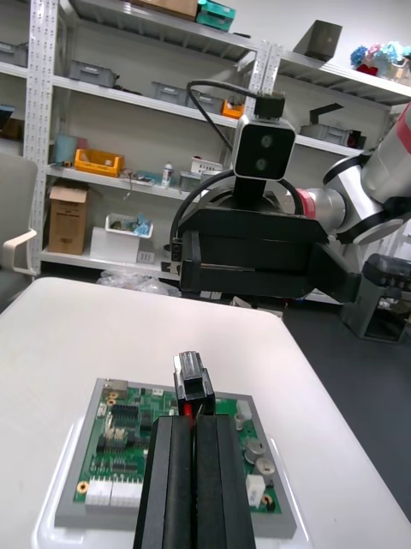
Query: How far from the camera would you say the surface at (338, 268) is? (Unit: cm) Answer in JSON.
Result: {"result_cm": 21}
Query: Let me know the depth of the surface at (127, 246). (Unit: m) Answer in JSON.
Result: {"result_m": 2.77}
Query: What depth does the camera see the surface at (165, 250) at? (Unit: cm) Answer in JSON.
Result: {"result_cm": 308}
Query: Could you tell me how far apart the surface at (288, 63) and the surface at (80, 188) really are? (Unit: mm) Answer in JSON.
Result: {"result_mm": 1840}
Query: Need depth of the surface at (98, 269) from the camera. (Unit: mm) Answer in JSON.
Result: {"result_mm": 2926}
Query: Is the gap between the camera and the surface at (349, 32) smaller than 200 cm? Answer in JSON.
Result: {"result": false}
